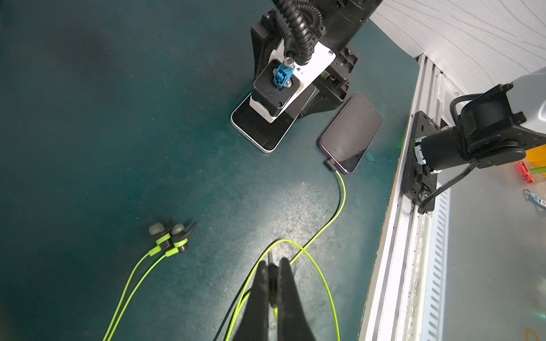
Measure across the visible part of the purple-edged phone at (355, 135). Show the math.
True size ≈ 7.5 cm
Opposite edges: (334, 119), (368, 146)
Apparent size = √((368 - 334)² + (146 - 119)²) = 43 px
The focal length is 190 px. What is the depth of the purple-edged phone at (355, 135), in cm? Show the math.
Depth = focal length · true size / apparent size = 190 · 7.5 / 43 = 33.1 cm
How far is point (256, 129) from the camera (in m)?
0.258
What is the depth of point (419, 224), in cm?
32.1
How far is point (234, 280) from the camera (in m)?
0.201
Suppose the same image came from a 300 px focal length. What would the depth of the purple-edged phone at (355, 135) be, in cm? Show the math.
Depth = focal length · true size / apparent size = 300 · 7.5 / 43 = 52.3 cm
